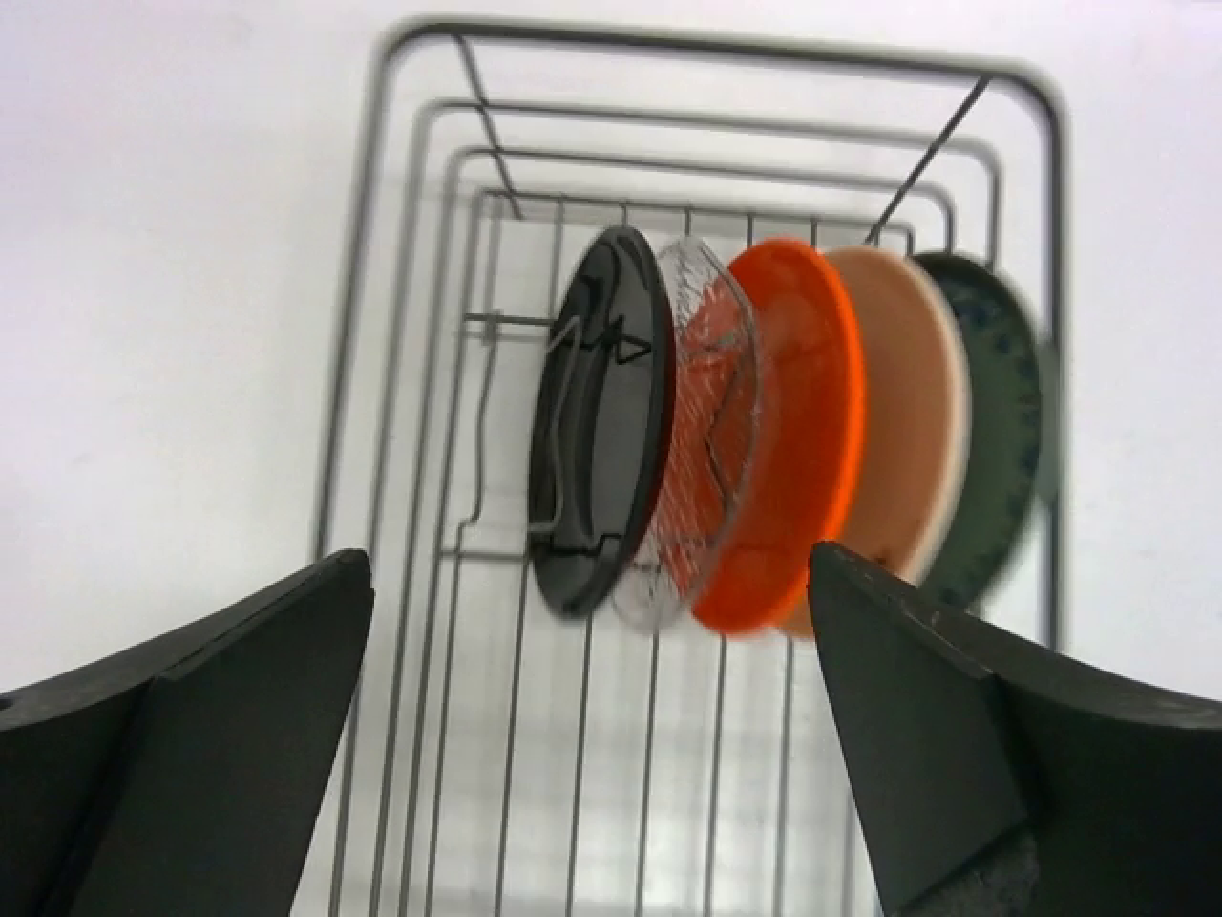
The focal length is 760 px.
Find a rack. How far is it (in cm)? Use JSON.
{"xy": [537, 765], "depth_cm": 34.9}
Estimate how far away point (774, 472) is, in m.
0.265
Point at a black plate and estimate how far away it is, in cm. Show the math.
Position in the image: (608, 419)
Opposite edges: (570, 618), (635, 230)
Span in pixels = sqrt((635 - 570)^2 + (618 - 230)^2) = 393 px
Real span: about 13.7 cm
Depth = focal length * real span / span in pixels = 760 * 13.7 / 393 = 26.5 cm
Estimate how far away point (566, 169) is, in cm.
38.1
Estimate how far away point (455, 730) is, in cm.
35.1
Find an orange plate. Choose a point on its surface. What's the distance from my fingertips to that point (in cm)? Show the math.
Where the fingertips would meet: pixel (588, 561), depth: about 14.9 cm
Orange plate: pixel (812, 363), depth: about 24.9 cm
Ahead = object depth - fingertip depth = 24.9 - 14.9 = 10.0 cm
Right of the fingertips: about 7.0 cm
Down from the fingertips: about -5.2 cm
Straight-line distance = sqrt(ahead^2 + right^2 + down^2) = sqrt(10.0^2 + 7.0^2 + (-5.2)^2) = 13.3 cm
